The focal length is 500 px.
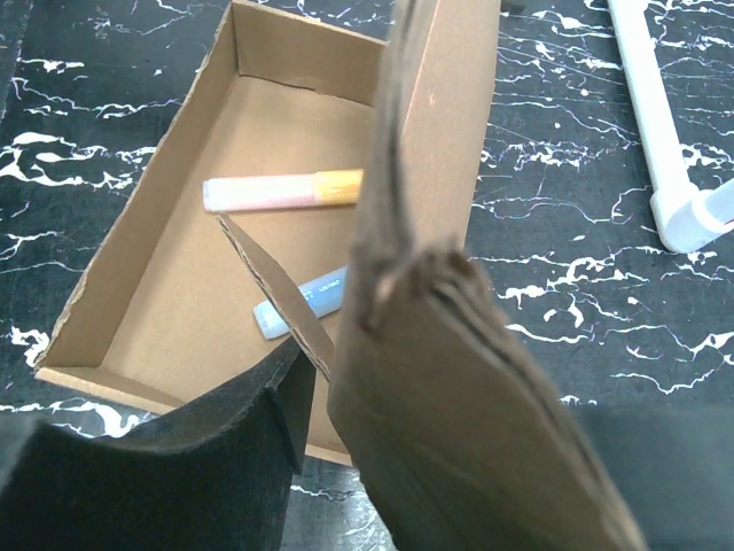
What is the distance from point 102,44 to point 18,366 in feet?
0.801

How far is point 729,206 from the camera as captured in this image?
312 mm

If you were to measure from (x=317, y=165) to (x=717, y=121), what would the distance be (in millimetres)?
361

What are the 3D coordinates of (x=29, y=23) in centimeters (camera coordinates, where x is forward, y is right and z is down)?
(38.2, -25.3, -18.9)

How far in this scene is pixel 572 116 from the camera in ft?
1.348

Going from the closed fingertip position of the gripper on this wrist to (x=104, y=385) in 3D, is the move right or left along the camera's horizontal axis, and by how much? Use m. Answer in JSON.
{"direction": "left", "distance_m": 0.127}

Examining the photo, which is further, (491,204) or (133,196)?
(491,204)

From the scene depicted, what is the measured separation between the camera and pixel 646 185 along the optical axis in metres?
0.395

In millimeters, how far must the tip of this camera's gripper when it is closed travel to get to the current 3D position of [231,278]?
197

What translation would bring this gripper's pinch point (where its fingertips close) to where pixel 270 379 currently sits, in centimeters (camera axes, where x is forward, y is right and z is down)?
(-4.7, -1.8, 0.2)

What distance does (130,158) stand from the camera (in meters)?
0.350

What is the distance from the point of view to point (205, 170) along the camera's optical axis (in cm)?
35.1

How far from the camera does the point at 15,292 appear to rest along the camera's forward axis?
0.309 metres

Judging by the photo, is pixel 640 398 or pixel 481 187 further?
pixel 481 187

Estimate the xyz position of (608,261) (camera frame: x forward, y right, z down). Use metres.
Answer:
(0.365, 0.181, -0.011)

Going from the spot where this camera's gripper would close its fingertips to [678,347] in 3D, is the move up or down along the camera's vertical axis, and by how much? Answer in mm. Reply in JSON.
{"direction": "down", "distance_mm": 32}

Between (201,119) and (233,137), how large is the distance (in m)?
0.028

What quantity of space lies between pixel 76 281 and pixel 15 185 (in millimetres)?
82

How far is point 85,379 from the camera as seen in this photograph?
24.6cm

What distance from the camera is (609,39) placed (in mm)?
450

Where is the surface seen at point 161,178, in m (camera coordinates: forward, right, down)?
(0.309, -0.126, -0.059)

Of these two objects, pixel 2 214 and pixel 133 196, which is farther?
pixel 2 214

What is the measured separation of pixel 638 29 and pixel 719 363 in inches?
11.51

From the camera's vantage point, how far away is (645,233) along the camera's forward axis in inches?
14.86

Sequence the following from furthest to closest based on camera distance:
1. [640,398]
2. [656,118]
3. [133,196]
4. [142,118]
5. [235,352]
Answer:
[656,118]
[142,118]
[640,398]
[235,352]
[133,196]

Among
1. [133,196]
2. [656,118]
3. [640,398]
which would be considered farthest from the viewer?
[656,118]

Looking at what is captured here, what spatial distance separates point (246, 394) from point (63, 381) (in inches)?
7.53
